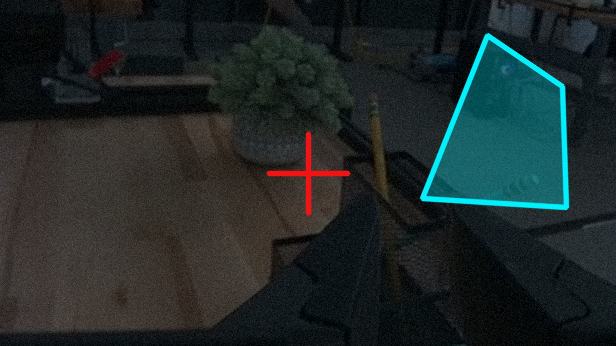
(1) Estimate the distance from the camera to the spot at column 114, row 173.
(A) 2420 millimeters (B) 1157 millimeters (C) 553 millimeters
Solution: C
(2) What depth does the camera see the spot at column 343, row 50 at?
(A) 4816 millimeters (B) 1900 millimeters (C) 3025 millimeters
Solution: A
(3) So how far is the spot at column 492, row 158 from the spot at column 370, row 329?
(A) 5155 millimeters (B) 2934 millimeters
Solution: B
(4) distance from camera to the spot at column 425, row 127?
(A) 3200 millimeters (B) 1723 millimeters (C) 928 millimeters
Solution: A
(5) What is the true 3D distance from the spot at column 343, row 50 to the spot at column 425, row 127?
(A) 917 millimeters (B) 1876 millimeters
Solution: B
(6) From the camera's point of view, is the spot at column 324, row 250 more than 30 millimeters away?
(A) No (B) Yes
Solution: B
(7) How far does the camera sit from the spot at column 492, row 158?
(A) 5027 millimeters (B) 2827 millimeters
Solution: B
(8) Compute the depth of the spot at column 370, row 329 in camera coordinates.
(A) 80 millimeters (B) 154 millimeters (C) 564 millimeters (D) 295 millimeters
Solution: A
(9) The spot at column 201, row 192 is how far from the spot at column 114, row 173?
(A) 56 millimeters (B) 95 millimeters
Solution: B
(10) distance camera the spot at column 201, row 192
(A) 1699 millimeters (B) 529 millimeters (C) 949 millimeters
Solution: B
